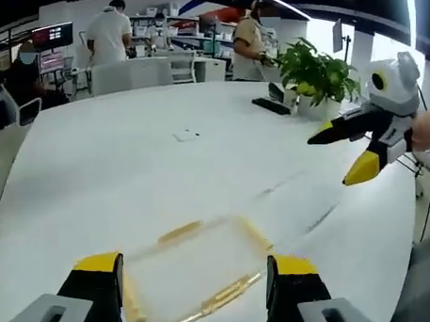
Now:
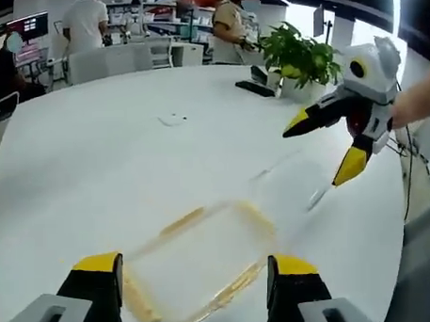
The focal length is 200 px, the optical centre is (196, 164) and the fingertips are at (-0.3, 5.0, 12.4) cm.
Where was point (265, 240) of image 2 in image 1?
[260, 255]
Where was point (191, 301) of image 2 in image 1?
[178, 304]
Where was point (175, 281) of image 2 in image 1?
[165, 286]
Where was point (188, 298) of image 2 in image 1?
[176, 303]
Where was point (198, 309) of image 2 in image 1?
[184, 313]
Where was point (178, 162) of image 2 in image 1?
[185, 176]
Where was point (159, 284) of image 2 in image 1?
[150, 287]
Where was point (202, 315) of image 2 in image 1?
[187, 320]
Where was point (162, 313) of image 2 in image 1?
[147, 312]
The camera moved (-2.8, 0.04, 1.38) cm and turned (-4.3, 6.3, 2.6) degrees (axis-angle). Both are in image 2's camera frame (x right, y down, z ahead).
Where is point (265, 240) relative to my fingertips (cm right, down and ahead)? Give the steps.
In image 1: (260, 255)
Lens distortion: significant, but it mostly cancels in the depth
With the camera's turn undone = (260, 255) rotated by (4.3, -6.3, -2.6) degrees = (238, 233)
Parallax in x = 238 - 265 = -27 px
Pixels from centre = 238 - 196 = 42 px
Depth = (focal length * move right - pixels from centre * move ahead) / parallax = (200 * (-2.8) - 42 * 1.38) / (-27) = (-560 - 57.96) / (-27) = -617.96 / (-27) = 22.9 cm
Right of the camera ≈ 8.9 cm
Down from the camera ≈ 9.6 cm
From the fingertips = (right, down, depth) - fingertips = (8.9, 9.6, 22.9) - (-0.3, 5.0, 12.4) = (9.2, 4.6, 10.5) cm
Would closing now pinch that exact spot? no
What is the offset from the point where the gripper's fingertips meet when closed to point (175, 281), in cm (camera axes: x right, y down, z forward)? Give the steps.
In image 1: (165, 286)
Lens distortion: significant, but it mostly cancels in the depth
With the camera's turn undone = (165, 286) rotated by (4.3, -6.3, -2.6) degrees = (149, 270)
Parallax in x = 149 - 175 = -26 px
Pixels from centre = 149 - 196 = -47 px
Depth = (focal length * move right - pixels from centre * move ahead) / parallax = (200 * (-2.8) - (-47) * 1.38) / (-26) = (-560 - (-64.86)) / (-26) = -495.14 / (-26) = 19.0 cm
Right of the camera ≈ -2.2 cm
Down from the camera ≈ 12.8 cm
From the fingertips = (right, down, depth) - fingertips = (-2.2, 12.8, 19.0) - (-0.3, 5.0, 12.4) = (-1.9, 7.8, 6.6) cm
Would closing now pinch that exact spot? no
